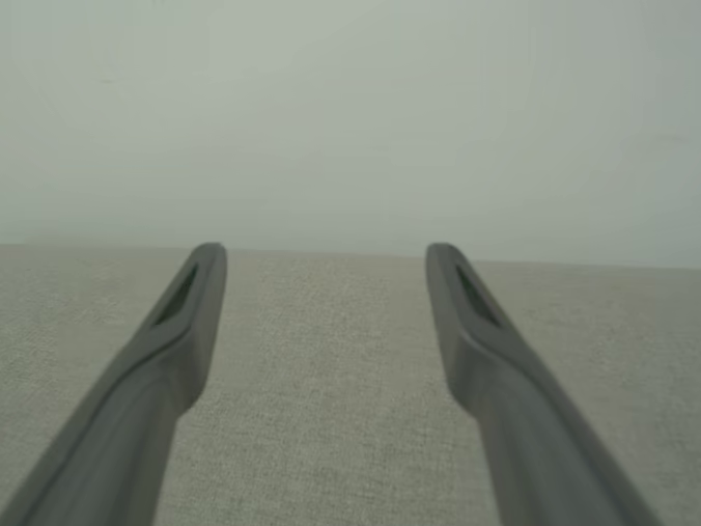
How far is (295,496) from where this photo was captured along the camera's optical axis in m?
0.247

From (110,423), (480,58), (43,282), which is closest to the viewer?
(110,423)

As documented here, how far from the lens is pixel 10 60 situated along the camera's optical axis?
0.642 metres

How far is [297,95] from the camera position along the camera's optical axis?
0.583 metres

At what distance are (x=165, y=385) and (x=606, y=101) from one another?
21.98 inches

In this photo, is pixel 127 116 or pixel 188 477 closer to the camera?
pixel 188 477

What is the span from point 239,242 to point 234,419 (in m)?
0.431

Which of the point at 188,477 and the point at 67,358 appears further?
the point at 67,358

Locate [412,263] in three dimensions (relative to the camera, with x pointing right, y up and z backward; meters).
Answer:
(0.056, 0.000, -0.470)

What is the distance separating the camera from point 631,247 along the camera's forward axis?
0.583m

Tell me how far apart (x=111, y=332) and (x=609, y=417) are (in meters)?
0.333

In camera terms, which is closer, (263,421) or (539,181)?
(263,421)

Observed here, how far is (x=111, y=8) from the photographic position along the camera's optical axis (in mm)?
580

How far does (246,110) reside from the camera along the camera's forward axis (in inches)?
23.83

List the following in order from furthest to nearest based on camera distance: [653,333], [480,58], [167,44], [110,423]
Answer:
[167,44] → [480,58] → [653,333] → [110,423]

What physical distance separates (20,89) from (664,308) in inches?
31.20

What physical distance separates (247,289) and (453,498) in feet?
0.790

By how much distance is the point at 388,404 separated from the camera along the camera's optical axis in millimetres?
295

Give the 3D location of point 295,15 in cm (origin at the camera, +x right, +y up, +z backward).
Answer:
(-6.1, 27.5, -54.1)

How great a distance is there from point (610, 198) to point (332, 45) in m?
0.349

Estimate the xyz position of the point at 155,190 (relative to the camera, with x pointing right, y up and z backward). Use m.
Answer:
(-0.274, 0.102, -0.688)

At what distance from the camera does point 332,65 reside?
0.558 metres

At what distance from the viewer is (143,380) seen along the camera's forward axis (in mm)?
75
